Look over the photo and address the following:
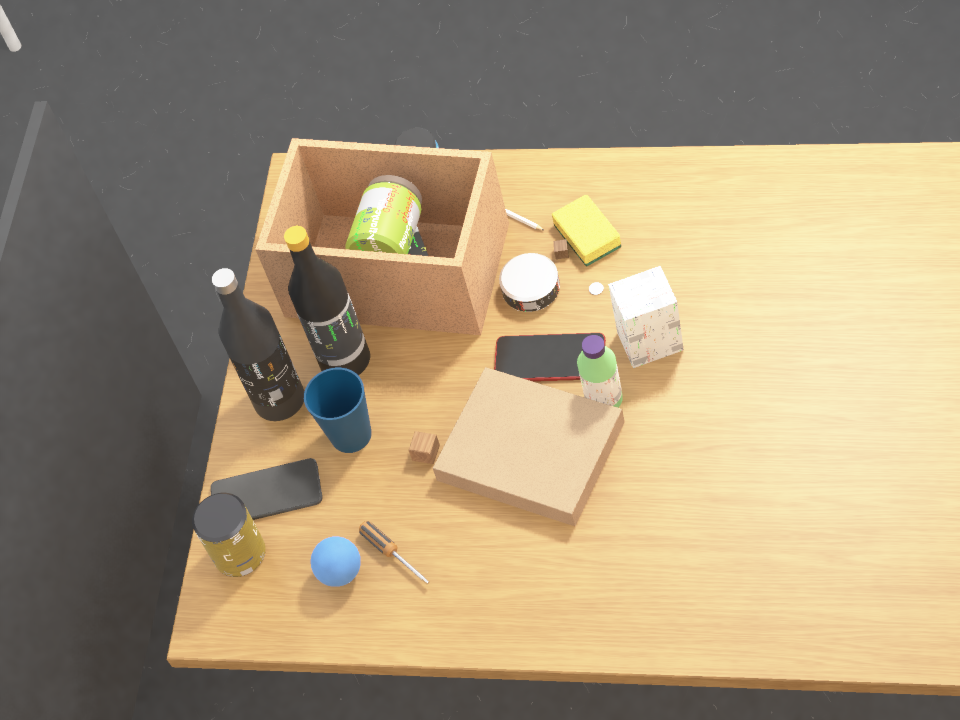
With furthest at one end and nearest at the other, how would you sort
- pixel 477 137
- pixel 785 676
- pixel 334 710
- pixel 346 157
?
1. pixel 477 137
2. pixel 334 710
3. pixel 346 157
4. pixel 785 676

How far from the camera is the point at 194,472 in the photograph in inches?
144.32

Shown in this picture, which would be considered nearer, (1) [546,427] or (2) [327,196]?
(1) [546,427]

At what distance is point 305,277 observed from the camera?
2.638 metres

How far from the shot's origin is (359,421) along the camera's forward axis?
8.815 ft

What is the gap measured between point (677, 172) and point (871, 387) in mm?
470

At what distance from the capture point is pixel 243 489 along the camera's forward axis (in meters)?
2.734

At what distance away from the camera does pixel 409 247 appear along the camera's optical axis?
2.782 meters

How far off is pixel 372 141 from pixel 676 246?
4.331 ft

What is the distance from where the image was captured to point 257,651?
2.603 meters

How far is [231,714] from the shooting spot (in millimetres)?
3383

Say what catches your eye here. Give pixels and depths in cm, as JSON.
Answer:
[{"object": "bottle", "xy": [599, 372], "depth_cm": 263.4}, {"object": "block", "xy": [561, 249], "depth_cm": 285.8}]

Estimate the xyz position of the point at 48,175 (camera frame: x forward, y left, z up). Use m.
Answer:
(3.050, 0.669, 0.286)

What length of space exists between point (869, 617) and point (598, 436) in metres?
0.434

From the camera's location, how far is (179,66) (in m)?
4.241

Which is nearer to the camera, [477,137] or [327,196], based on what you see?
[327,196]

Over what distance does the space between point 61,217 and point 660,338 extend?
39.67 inches

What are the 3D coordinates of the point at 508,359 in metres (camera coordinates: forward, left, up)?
(2.781, -0.040, 0.001)
